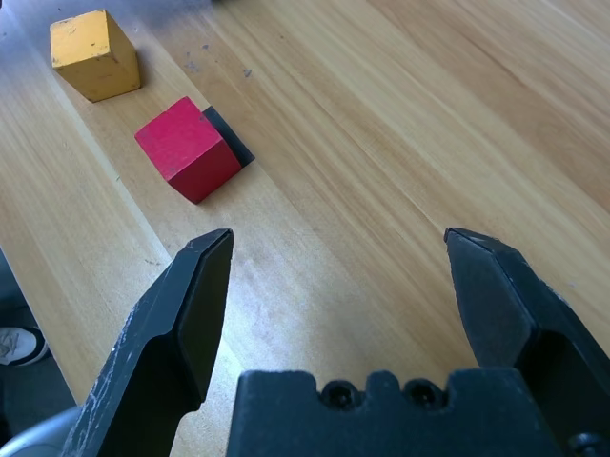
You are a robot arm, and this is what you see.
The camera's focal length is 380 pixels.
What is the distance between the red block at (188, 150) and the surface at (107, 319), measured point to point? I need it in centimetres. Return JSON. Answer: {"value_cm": 11.3}
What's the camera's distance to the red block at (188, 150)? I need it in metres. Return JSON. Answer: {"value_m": 0.210}
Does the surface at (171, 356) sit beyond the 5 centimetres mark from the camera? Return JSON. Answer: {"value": true}
